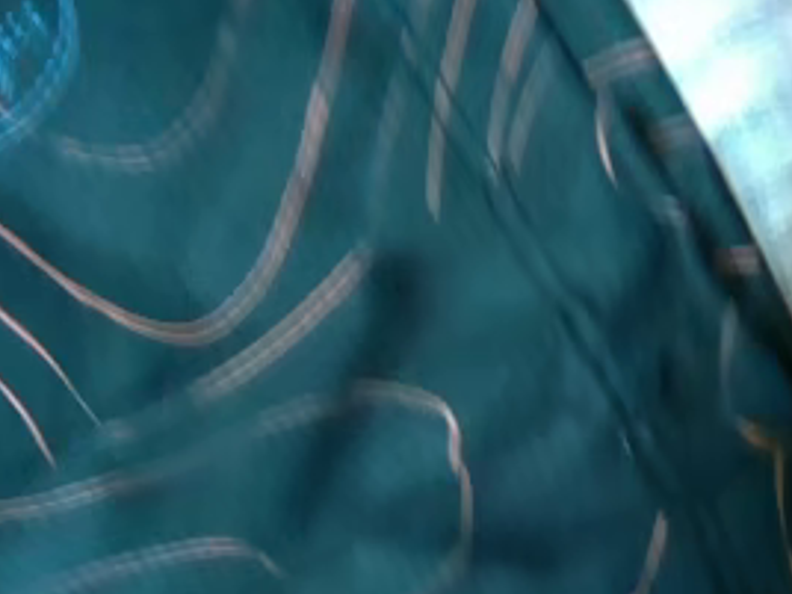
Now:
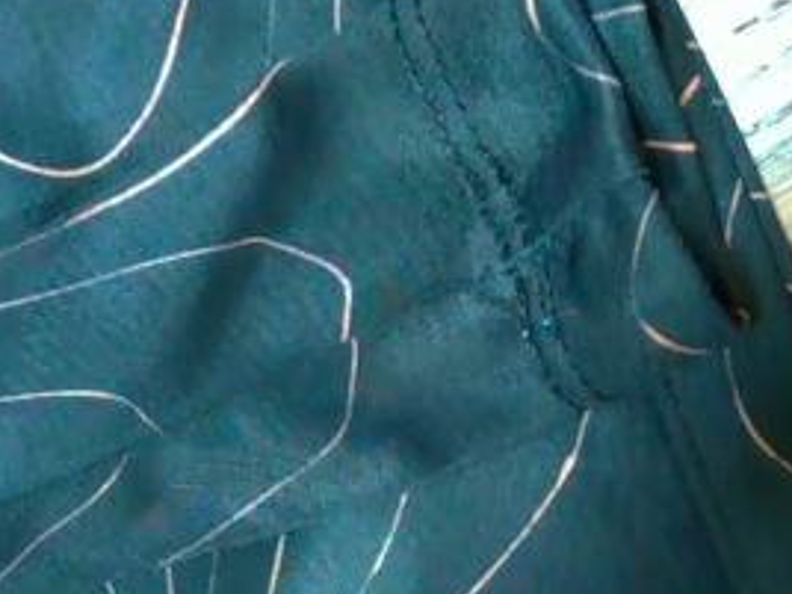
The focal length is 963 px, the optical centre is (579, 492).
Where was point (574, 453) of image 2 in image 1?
[637, 591]
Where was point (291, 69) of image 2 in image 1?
[389, 252]
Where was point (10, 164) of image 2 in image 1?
[134, 328]
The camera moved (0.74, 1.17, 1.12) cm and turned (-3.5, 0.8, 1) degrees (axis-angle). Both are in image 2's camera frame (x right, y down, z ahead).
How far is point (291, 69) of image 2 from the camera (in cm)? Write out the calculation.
Same point in image 1: (389, 252)
Lens distortion: small
With the camera's turn undone = (389, 252) rotated by (3.5, -0.8, -1) degrees = (367, 191)
Parallax in y = 191 - 69 = 122 px
Pixels from centre = 191 - 492 = -301 px
Depth = (focal length * move down - pixels from centre * move ahead) / parallax = (963 * 1.17 - (-301) * 1.12) / 122 = (1126.71 - (-337.12)) / 122 = 1463.83 / 122 = 12.0 cm
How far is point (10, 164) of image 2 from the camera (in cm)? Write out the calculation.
Same point in image 1: (134, 328)
Lens distortion: small
With the camera's turn undone = (134, 328) rotated by (3.5, -0.8, -1) degrees = (109, 274)
Parallax in y = 274 - 164 = 110 px
Pixels from centre = 274 - 492 = -218 px
Depth = (focal length * move down - pixels from centre * move ahead) / parallax = (963 * 1.17 - (-218) * 1.12) / 110 = (1126.71 - (-244.16)) / 110 = 1370.87 / 110 = 12.5 cm
